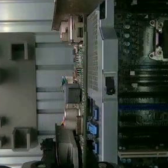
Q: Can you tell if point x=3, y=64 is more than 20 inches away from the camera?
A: nope
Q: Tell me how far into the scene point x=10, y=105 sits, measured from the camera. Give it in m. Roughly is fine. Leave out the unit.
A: 0.40
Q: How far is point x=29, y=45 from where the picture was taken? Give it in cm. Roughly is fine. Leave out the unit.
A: 40
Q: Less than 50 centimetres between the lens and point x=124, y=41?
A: yep
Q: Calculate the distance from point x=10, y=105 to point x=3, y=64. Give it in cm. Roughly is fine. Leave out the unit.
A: 7
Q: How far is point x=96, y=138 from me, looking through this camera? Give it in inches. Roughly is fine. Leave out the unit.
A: 11
